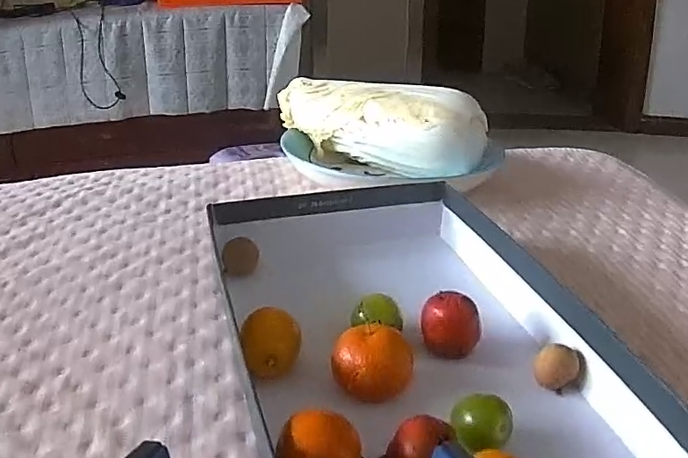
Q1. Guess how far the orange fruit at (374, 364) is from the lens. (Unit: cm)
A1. ~30.0 centimeters.

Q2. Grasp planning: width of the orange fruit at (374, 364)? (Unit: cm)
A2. ~3.9 centimeters.

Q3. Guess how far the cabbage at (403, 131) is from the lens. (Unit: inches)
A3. ~20.9 inches.

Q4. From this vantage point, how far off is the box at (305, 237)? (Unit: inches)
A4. ~17.5 inches.

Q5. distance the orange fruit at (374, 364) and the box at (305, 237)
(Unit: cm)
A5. ~16.6 centimeters.

